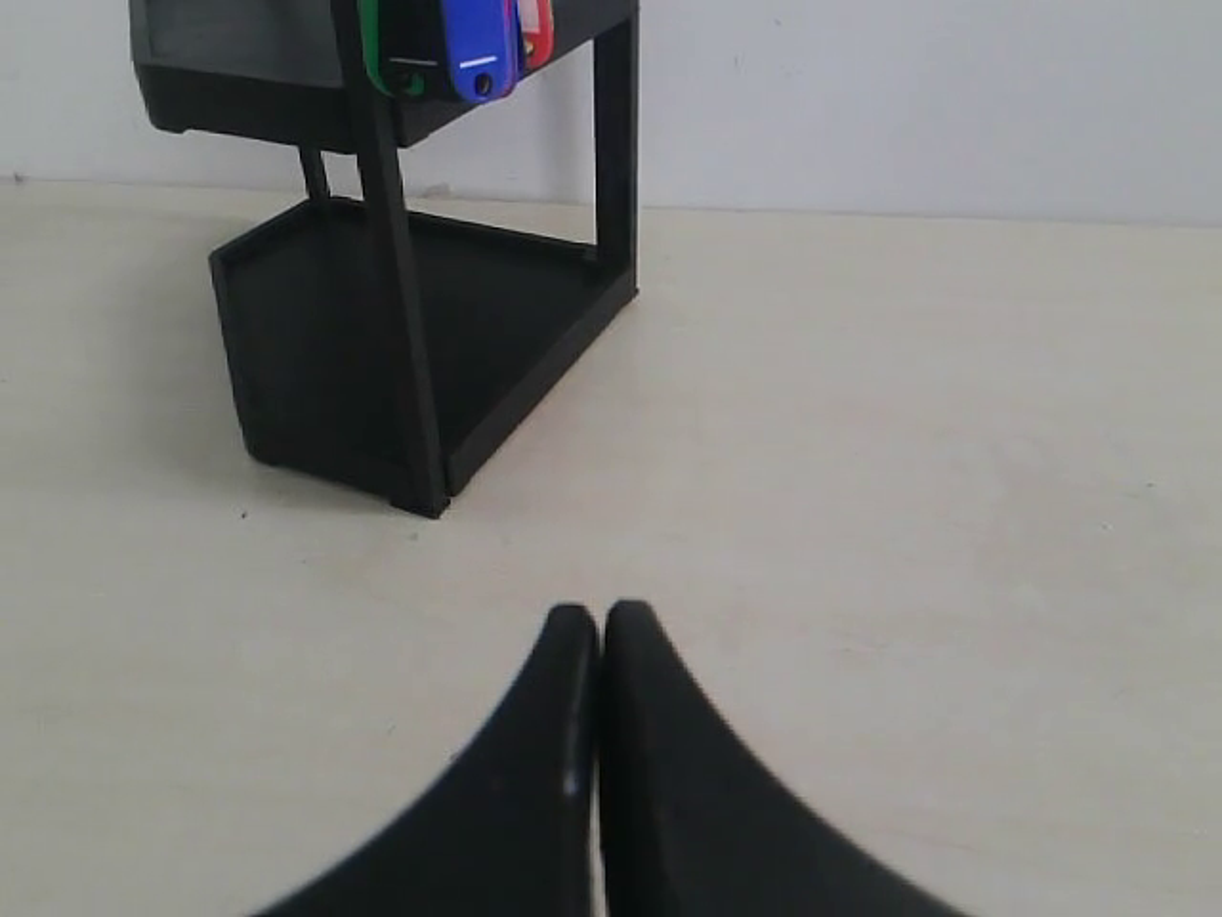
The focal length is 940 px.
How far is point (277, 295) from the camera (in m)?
0.539
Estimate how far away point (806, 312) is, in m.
0.545
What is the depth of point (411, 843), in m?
0.067
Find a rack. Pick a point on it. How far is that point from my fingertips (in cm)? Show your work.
Where the fingertips would meet: at (604, 669), depth: about 12.0 cm
Rack: at (396, 339), depth: about 35.7 cm
Forward = object depth - fingertip depth = 35.7 - 12.0 = 23.7 cm
Right of the fingertips: about -8.0 cm
Down from the fingertips: about -6.2 cm
Straight-line distance = sqrt(forward^2 + right^2 + down^2) = sqrt(23.7^2 + (-8.0)^2 + (-6.2)^2) = 25.8 cm
